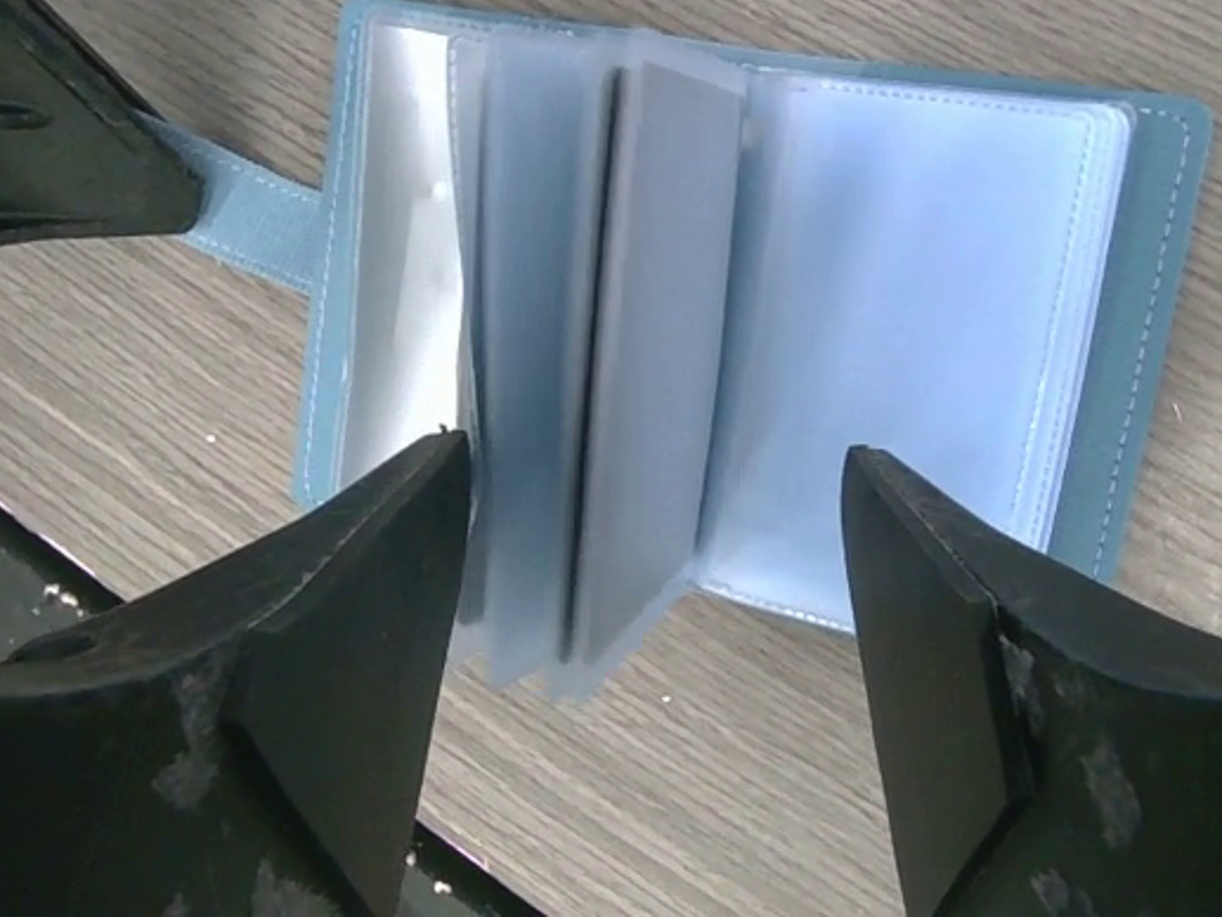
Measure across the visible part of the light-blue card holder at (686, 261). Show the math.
Real size ≈ 16.4 cm
Opposite edges: (311, 326), (1148, 429)
Size in pixels = √((1148 - 311)² + (429 - 326)²) = 843 px
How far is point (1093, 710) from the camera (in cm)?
6.2
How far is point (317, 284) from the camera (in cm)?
21.1
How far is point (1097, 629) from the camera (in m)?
0.080
